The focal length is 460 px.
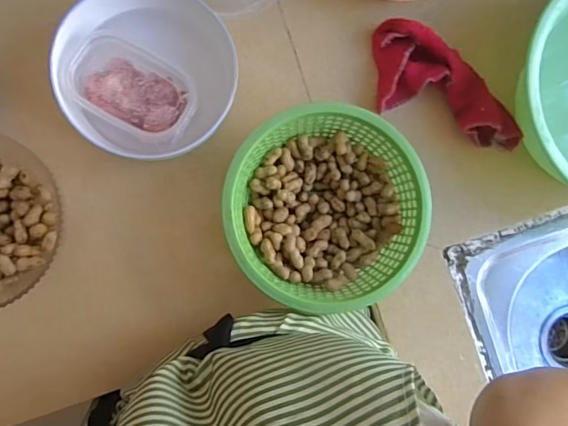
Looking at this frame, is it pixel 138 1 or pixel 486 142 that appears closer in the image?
pixel 138 1

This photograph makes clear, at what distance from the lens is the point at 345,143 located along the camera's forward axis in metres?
0.479

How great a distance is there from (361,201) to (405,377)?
0.252 meters

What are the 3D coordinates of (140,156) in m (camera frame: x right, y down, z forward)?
(-0.138, -0.054, 0.449)

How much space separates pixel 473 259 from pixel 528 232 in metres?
0.081

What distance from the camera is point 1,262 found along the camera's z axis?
1.444 ft

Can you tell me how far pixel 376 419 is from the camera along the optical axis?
9.79 inches

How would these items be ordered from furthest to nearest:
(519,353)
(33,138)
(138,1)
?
1. (519,353)
2. (33,138)
3. (138,1)

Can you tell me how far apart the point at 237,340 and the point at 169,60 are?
28.1 centimetres

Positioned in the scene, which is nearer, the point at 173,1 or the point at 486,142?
the point at 173,1

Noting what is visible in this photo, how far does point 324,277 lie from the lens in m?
0.473

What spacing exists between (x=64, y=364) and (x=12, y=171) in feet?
0.725

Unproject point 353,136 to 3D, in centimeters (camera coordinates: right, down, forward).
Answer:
(7.4, -8.0, 48.7)

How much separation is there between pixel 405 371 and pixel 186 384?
0.161 metres

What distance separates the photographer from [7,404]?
20.37 inches

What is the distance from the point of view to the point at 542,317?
70.8 cm

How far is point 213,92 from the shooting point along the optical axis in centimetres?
47.5

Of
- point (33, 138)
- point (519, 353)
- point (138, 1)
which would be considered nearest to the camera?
point (138, 1)

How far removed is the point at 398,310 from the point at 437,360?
75mm

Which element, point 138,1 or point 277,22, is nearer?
point 138,1

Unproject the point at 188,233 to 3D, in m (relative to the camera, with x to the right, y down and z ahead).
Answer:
(-0.105, 0.023, 0.518)

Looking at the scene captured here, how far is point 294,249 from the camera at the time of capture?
18.73 inches

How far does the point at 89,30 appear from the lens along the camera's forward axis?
0.439 m
